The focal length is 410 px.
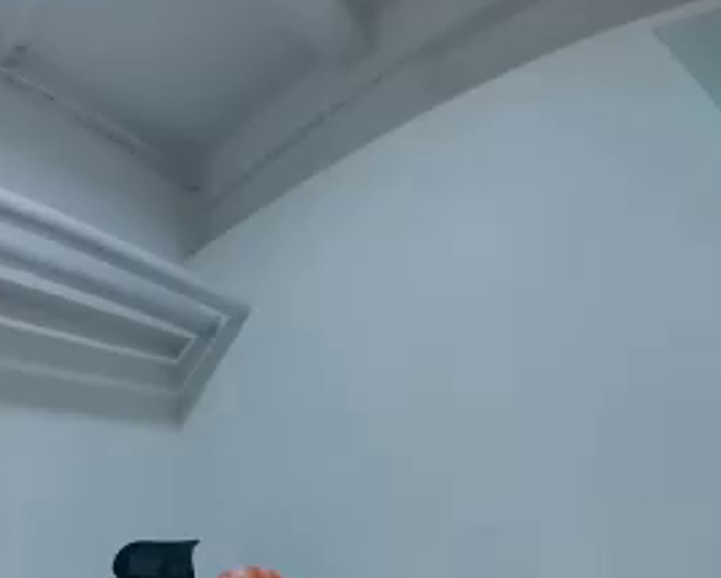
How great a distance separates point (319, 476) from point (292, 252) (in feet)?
3.143

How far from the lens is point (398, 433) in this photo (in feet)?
4.251

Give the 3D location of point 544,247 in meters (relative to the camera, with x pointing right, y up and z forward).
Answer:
(0.567, 0.142, 1.321)

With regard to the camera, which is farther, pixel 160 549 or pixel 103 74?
pixel 103 74

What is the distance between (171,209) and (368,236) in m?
1.353

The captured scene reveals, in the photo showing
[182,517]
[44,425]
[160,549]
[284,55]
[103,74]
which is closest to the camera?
[160,549]

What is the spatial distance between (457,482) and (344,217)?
109.4cm

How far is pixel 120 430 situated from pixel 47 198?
1154mm

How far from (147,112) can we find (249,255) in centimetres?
116.6

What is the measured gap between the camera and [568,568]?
93.1cm

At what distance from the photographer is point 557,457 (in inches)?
42.17

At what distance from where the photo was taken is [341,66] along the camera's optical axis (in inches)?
91.05

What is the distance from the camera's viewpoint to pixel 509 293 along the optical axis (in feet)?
4.319

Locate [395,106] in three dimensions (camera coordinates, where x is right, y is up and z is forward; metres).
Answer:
(0.191, 0.876, 2.046)

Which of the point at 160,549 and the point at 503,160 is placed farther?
the point at 503,160

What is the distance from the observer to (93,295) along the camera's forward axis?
1475 millimetres

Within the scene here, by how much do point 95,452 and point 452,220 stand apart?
1.644 m

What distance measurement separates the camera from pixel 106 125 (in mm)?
2051

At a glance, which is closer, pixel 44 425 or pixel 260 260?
pixel 44 425

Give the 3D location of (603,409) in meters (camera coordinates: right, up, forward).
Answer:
(0.675, -0.286, 1.073)

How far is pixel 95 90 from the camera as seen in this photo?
1.947 metres

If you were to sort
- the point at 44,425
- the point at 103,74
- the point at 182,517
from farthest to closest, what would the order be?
the point at 103,74
the point at 182,517
the point at 44,425

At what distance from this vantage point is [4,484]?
0.924 meters
